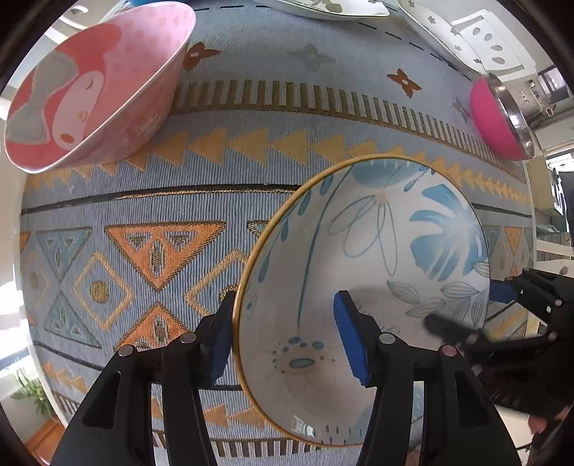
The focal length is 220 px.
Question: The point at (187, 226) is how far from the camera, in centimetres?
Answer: Close to 13.4 cm.

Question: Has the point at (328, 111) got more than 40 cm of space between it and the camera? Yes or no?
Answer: no

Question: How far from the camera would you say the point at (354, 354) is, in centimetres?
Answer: 7.7 cm.

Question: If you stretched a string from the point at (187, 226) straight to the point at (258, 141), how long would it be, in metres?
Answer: Around 0.076 m, point to point.

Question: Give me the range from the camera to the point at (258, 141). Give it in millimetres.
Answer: Looks like 144 mm.

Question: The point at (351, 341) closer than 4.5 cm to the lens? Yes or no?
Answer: no

